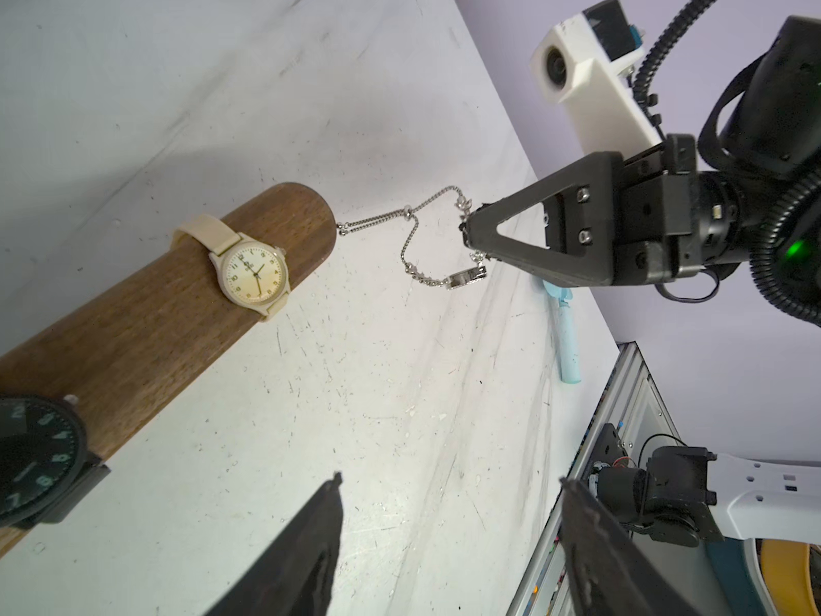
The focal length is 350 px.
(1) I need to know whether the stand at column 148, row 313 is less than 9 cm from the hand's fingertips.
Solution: no
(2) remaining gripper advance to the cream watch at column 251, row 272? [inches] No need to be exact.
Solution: 4 in along the approach axis.
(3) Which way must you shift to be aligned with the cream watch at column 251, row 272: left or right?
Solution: Easy: left.
